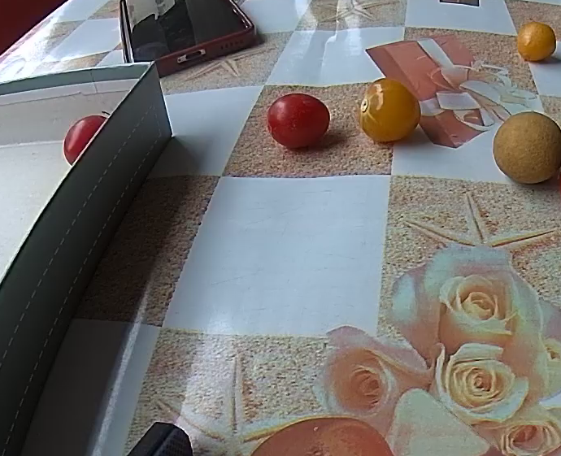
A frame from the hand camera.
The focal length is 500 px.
Input: is the spot at 191,301 more distant from the lens than the spot at 231,212
Output: no
Input: Pick the farther one: the spot at 440,250 or the spot at 11,172.
Output: Probably the spot at 11,172.
Input: Range to the spot at 343,109? In m, please.
Output: That's 0.205 m.
Input: distance from the spot at 450,360 to the spot at 341,307? In m, please.
Output: Around 0.033 m.
